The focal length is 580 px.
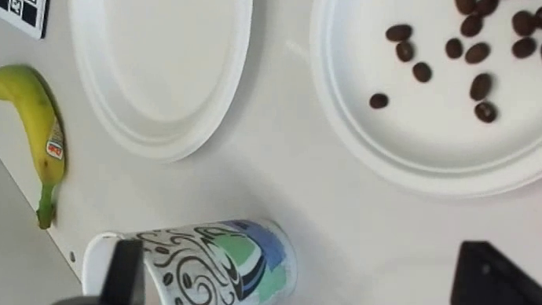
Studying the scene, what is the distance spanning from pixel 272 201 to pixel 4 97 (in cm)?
36.4

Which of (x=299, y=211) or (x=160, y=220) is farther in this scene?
(x=160, y=220)

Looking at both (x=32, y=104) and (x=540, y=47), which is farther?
(x=32, y=104)

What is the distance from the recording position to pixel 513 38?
0.873 ft

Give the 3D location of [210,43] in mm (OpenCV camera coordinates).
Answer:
(-42, -73, 393)

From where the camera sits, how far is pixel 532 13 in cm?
26.0

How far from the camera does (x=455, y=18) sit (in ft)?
0.924

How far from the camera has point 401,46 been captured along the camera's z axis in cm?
29.9

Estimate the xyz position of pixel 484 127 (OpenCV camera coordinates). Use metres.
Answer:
(0.094, -0.010, 0.277)

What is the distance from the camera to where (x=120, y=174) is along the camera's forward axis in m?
0.490

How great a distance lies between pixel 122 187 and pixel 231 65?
18.6cm

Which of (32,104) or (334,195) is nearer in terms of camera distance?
(334,195)

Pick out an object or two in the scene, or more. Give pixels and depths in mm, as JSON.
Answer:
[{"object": "small white plate", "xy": [430, 129], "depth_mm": 294}]

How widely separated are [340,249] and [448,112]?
10.0 cm

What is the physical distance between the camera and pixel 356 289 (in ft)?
1.098

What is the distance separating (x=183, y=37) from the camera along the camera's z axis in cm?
41.1

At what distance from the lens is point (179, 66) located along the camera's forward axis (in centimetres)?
41.8

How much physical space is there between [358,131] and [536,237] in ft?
0.316
